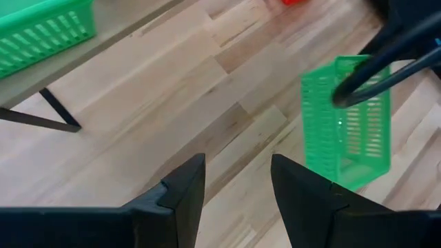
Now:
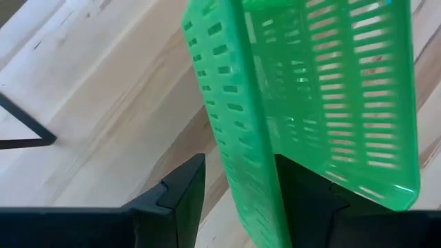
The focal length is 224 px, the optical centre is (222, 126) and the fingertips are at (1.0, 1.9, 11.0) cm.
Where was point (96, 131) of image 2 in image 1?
[119, 127]
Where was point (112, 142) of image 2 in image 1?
[130, 140]
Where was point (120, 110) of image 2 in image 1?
[143, 115]
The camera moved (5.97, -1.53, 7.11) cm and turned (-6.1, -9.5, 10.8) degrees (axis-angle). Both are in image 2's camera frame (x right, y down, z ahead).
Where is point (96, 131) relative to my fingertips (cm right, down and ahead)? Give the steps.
In image 1: (119, 127)
Lens distortion: small
Without the rotation = (119, 127) rotated by (6.1, 9.5, -10.8) degrees = (161, 119)
Disparity in x = 161 - 96 = 65 px
Pixels from centre = 161 - 222 = -61 px
Depth = (focal length * move right - pixels from centre * move ahead) / disparity = (224 * 5.97 - (-61) * 7.11) / 65 = (1337.28 - (-433.71)) / 65 = 1770.99 / 65 = 27.2 cm
Right of the camera = (x - centre x) * depth / focal length = (96 - 222) * 27.2 / 224 = -15.3 cm
Down from the camera = (y - centre y) * depth / focal length = (131 - 126) * 27.2 / 224 = 0.6 cm
Offset = (right, down, depth) - fingertips = (-15.3, 0.6, 27.2) - (1.0, 1.9, 11.0) = (-16.3, -1.3, 16.2) cm
Between the fingers? no
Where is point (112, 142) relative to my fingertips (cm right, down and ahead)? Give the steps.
In image 1: (130, 140)
Lens distortion: small
Without the rotation = (130, 140) rotated by (6.1, 9.5, -10.8) degrees = (173, 129)
Disparity in x = 173 - 112 = 61 px
Pixels from centre = 173 - 222 = -49 px
Depth = (focal length * move right - pixels from centre * move ahead) / disparity = (224 * 5.97 - (-49) * 7.11) / 61 = (1337.28 - (-348.39)) / 61 = 1685.67 / 61 = 27.6 cm
Right of the camera = (x - centre x) * depth / focal length = (112 - 222) * 27.6 / 224 = -13.6 cm
Down from the camera = (y - centre y) * depth / focal length = (142 - 126) * 27.6 / 224 = 2.0 cm
Offset = (right, down, depth) - fingertips = (-13.6, 2.0, 27.6) - (1.0, 1.9, 11.0) = (-14.6, 0.1, 16.6) cm
Between the fingers? no
